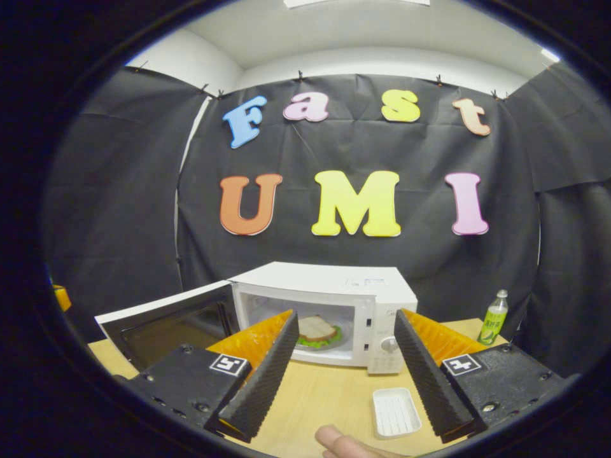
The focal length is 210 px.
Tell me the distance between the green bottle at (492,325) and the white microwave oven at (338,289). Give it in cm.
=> The distance is about 46.0 cm.
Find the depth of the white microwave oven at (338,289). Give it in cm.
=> It's roughly 40.5 cm from the lens.
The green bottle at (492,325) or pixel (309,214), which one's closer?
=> The closer one is the green bottle at (492,325).
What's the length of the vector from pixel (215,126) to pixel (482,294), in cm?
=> Around 158.3 cm, point to point.
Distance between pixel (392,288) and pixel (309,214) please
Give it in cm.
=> 49.8 cm or so.
